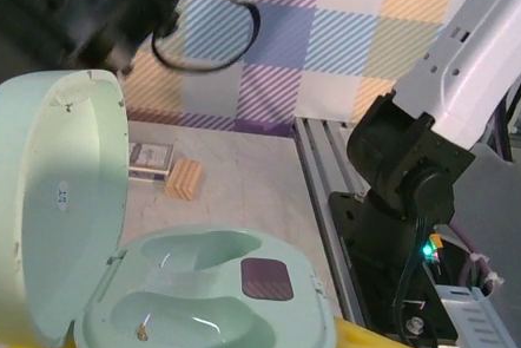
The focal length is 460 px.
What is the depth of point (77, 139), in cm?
9.5
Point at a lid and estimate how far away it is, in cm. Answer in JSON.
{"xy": [39, 201], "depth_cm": 8.1}
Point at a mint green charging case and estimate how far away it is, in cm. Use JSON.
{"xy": [199, 324], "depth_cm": 7.6}
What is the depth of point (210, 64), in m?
0.68
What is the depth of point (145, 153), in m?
0.54
